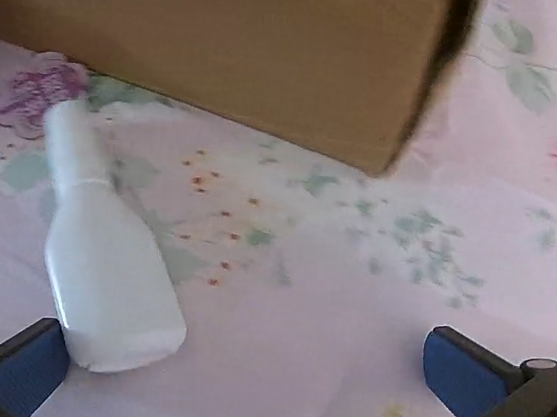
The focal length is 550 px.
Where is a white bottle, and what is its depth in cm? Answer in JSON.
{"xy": [106, 256], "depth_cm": 14.7}
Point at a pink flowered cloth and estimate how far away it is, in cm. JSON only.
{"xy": [490, 212], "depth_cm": 17.6}
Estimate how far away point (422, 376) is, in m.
0.146
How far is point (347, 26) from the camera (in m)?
0.136
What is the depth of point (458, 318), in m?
0.155
